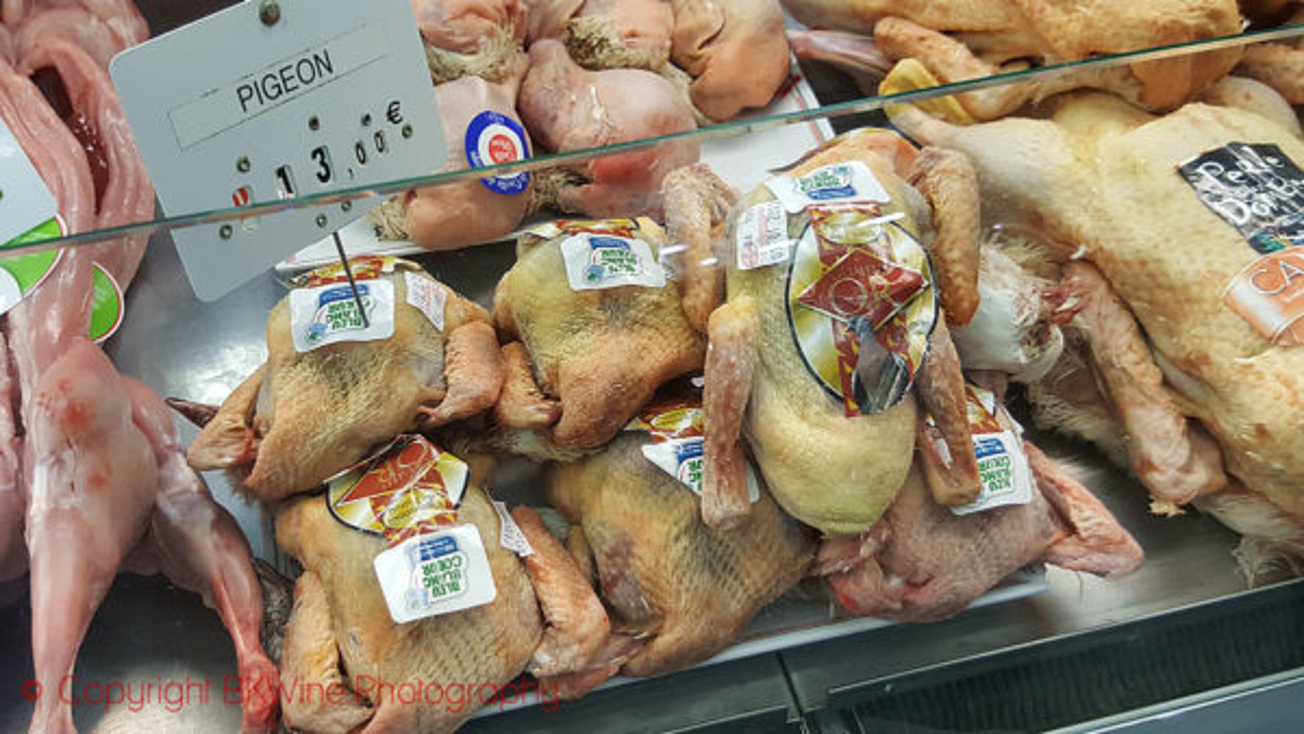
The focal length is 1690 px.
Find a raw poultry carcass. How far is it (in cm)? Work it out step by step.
Pixel: (844, 331)
Endpoints: (809, 522), (879, 131)
Size in the image = sqrt((879 - 809)^2 + (522 - 131)^2) = 397 px
True size ≈ 19.0 cm
Depth = focal length * true size / size in the image = 1690 * 19.0 / 397 = 80.9 cm
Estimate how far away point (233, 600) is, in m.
0.821
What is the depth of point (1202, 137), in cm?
95.5
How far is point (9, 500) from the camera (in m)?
0.798
